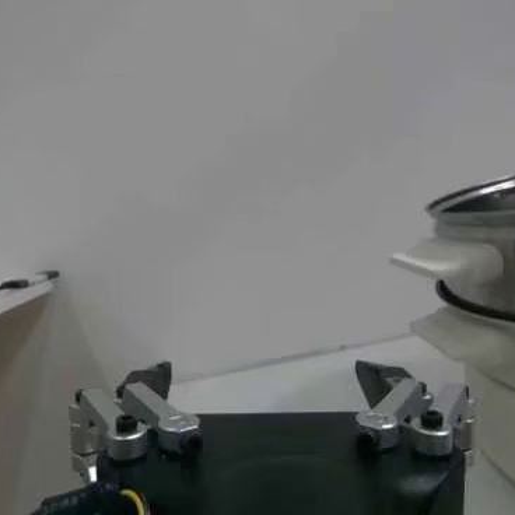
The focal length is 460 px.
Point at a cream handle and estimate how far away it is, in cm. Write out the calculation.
Pixel: (442, 259)
Edges: (394, 255), (503, 263)
Size in the image = sqrt((503 - 394)^2 + (263 - 255)^2) = 109 px
Actual size ≈ 8.0 cm
Depth = focal length * actual size / size in the image = 460 * 8.0 / 109 = 33.8 cm
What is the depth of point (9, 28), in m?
0.659
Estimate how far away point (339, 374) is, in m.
0.617
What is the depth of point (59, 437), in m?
0.765
